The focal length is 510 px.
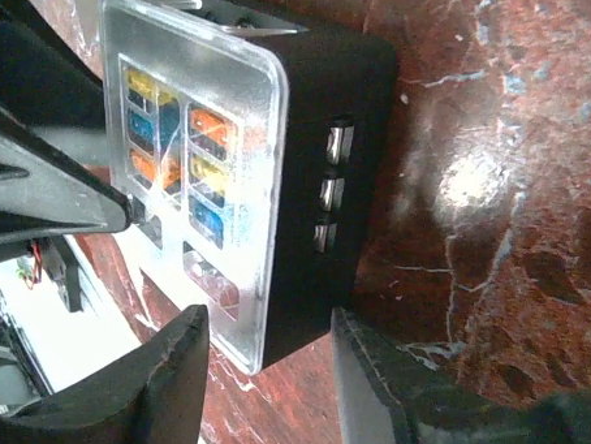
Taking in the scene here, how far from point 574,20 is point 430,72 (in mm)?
29

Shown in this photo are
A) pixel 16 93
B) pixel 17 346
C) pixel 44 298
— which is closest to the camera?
pixel 16 93

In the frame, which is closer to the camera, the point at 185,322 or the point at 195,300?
the point at 185,322

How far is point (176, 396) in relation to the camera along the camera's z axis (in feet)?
0.283

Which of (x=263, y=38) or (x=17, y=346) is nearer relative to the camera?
(x=263, y=38)

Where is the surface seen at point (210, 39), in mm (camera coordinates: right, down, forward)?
(-18, -39, 110)

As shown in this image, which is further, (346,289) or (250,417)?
(250,417)

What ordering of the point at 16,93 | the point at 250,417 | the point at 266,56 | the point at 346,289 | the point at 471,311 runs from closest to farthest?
the point at 266,56
the point at 471,311
the point at 346,289
the point at 16,93
the point at 250,417

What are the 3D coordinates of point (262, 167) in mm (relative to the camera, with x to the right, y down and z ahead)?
(-7, -11, 107)

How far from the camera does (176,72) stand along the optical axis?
0.124 meters

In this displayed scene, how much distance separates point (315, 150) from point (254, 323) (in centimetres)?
4.7

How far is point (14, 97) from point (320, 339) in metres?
0.161

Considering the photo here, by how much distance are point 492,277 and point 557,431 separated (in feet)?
0.273

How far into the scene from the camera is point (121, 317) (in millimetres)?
344

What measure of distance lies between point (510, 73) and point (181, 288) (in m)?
0.107

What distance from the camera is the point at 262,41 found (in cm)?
10.3

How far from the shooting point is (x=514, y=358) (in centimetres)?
11.4

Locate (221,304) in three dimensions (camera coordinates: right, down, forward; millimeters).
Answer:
(-20, 22, 138)

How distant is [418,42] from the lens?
11.1cm

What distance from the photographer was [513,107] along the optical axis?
0.099m

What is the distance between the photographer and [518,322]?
0.110 meters

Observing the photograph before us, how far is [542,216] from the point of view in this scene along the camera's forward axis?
0.101 m

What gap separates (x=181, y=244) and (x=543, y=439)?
0.127 metres
